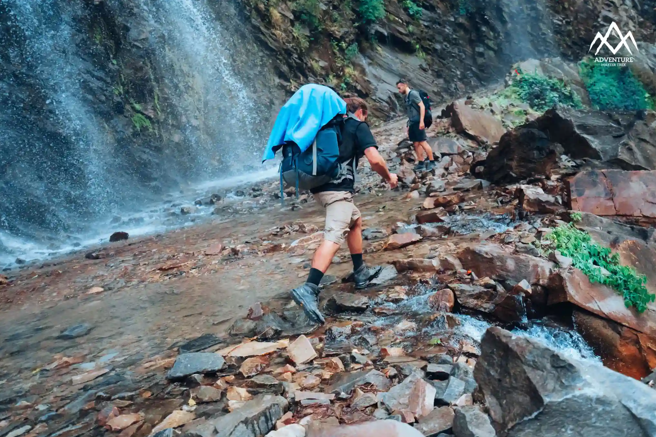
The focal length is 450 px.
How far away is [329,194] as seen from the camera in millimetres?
3660

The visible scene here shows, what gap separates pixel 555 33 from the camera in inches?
1173

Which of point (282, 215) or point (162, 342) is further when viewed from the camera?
point (282, 215)

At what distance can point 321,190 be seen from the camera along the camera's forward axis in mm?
3680

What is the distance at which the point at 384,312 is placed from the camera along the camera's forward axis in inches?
135

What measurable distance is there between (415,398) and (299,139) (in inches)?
77.5

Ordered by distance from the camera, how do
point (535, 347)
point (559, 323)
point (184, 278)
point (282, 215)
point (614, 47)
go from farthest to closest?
point (614, 47)
point (282, 215)
point (184, 278)
point (559, 323)
point (535, 347)

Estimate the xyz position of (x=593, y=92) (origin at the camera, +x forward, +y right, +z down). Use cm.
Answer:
(1899, 1126, -535)

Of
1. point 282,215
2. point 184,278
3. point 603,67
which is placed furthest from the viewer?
point 603,67

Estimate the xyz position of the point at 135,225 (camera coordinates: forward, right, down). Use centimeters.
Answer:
(1035, -445, 16)

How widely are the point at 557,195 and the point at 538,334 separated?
311cm

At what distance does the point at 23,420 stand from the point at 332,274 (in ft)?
8.79

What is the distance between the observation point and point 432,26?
2574cm

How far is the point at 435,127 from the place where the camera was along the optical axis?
12209mm

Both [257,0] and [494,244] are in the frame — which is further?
[257,0]

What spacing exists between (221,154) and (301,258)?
12183 mm

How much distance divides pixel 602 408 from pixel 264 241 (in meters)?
5.19

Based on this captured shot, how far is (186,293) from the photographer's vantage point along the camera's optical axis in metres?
4.68

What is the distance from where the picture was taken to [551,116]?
808 centimetres

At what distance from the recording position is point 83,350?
3.59m

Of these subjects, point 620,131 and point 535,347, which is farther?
point 620,131

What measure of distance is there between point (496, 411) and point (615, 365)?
175 cm

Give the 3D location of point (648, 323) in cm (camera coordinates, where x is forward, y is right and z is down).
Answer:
(299, 215, 70)
